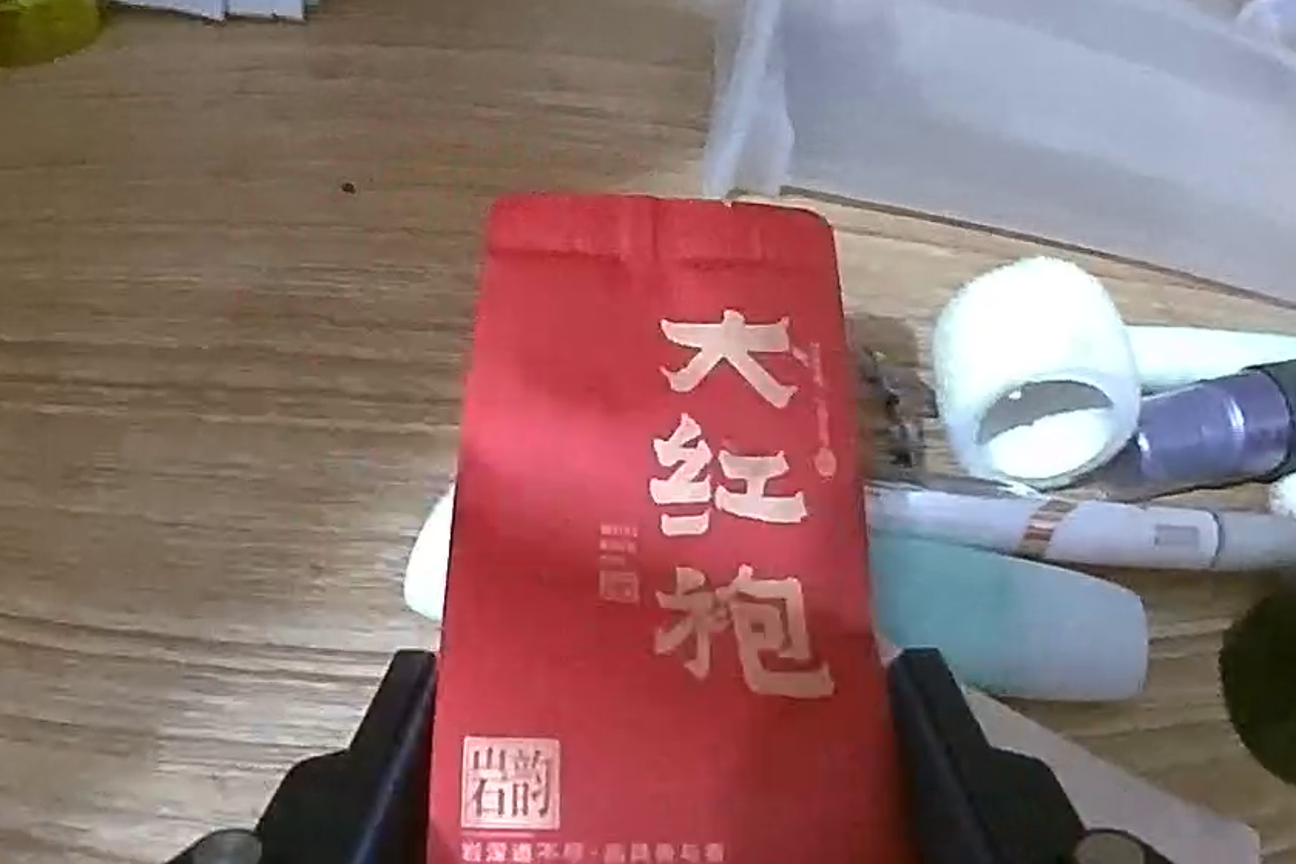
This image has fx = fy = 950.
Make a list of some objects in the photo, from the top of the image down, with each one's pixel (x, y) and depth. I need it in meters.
- white tape roll: [1037, 386], 0.156 m
- white tape roll: [428, 560], 0.136 m

